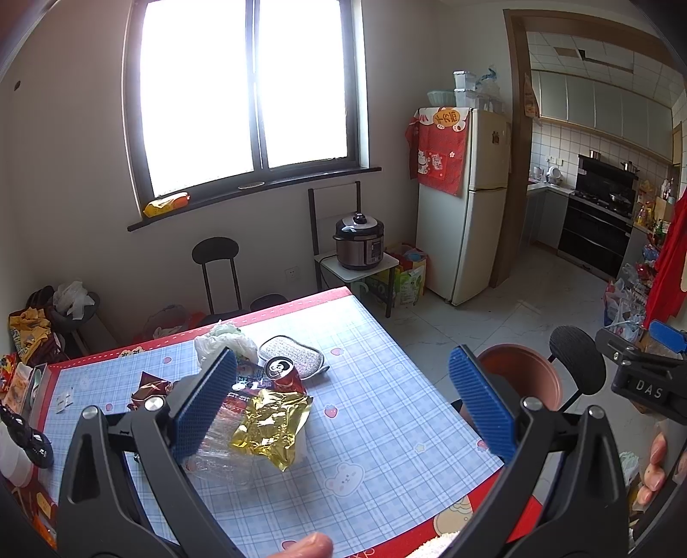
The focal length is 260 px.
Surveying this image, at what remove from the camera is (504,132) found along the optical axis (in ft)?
4.291

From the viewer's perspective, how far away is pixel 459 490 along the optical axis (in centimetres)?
28.8

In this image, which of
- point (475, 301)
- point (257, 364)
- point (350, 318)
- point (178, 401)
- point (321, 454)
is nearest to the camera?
point (178, 401)

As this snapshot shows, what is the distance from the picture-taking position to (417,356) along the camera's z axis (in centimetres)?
148.0

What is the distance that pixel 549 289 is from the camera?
1.939 m

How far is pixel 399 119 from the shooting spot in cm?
159.1

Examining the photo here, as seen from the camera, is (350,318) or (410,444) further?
(350,318)

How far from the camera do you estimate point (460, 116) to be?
1.252m

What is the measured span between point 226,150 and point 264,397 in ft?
4.526

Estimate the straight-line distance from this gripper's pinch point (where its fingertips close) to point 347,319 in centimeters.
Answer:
56.0

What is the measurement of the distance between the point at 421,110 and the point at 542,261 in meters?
2.166

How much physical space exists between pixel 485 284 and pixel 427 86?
5.408 feet

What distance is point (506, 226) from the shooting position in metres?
1.757

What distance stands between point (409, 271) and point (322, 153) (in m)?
0.998

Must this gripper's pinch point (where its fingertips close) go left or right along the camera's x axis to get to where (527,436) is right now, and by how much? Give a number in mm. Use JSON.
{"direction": "right", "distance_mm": 52}

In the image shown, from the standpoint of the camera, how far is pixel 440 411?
429 mm

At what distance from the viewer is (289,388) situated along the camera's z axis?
419 millimetres

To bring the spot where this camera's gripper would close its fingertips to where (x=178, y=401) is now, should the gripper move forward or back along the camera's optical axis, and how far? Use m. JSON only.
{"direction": "back", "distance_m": 0.062}

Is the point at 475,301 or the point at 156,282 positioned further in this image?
the point at 475,301

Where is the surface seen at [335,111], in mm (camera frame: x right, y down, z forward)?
(-63, -1104, 1529)

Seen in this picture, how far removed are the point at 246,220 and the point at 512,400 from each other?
148.0 cm

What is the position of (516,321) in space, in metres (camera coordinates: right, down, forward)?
(1.282, 0.336, 1.650)

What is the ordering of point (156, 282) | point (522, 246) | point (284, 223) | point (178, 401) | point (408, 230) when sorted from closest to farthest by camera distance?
1. point (178, 401)
2. point (156, 282)
3. point (284, 223)
4. point (408, 230)
5. point (522, 246)

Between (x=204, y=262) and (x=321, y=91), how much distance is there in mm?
1271

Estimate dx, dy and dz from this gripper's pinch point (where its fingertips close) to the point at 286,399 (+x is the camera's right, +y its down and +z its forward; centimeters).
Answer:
(-9.5, 17.0, 26.6)

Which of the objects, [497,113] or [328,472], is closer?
[328,472]

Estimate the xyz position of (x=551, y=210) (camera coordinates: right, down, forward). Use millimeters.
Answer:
(2500, -787, 2401)
